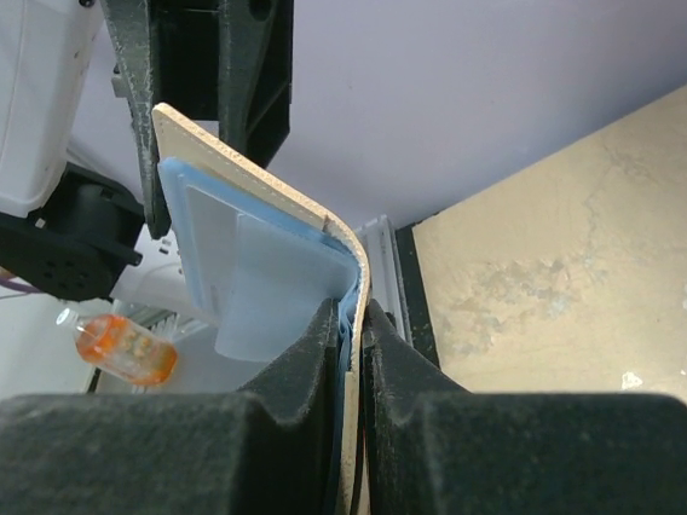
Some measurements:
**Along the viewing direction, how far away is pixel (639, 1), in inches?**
21.4in

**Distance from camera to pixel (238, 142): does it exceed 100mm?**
yes

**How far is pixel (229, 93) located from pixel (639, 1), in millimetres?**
594mm

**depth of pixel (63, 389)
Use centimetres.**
251.5cm

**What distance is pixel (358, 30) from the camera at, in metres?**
0.568m

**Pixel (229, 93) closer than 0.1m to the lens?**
no

